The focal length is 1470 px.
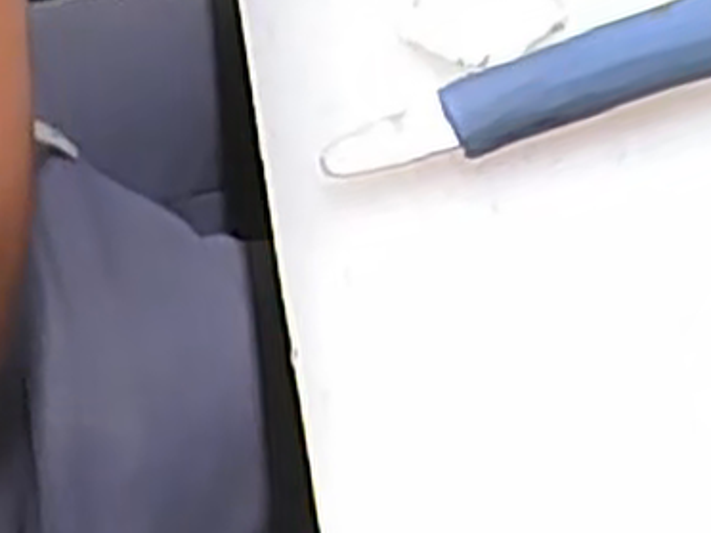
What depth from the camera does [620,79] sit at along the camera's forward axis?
0.485 meters

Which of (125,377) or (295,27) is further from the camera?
(125,377)

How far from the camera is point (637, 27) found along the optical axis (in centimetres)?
48.7

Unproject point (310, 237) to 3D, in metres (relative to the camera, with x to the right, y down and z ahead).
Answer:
(-0.014, -0.009, 0.482)

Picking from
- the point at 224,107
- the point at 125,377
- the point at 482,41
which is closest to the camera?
the point at 482,41

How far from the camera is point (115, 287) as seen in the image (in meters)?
0.667

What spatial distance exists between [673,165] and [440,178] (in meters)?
0.079

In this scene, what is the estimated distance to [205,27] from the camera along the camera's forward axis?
89.3 centimetres

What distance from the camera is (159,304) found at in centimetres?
66.9

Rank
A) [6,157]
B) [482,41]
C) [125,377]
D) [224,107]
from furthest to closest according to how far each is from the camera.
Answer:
[224,107] > [125,377] > [482,41] > [6,157]

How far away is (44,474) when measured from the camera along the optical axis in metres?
0.599

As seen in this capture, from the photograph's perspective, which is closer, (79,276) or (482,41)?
(482,41)

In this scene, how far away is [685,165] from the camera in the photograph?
19.19 inches

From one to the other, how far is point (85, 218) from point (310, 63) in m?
0.204

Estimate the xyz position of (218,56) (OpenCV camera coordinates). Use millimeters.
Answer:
(-80, -123, 875)

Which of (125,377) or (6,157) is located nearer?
(6,157)

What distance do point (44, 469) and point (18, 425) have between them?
0.021m

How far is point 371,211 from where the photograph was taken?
19.04 inches

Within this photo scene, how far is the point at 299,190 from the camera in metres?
0.492

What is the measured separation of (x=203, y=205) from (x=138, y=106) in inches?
3.02

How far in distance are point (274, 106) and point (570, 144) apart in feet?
0.348

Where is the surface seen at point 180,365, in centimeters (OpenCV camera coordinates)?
(-7.5, 4.3, 64.2)
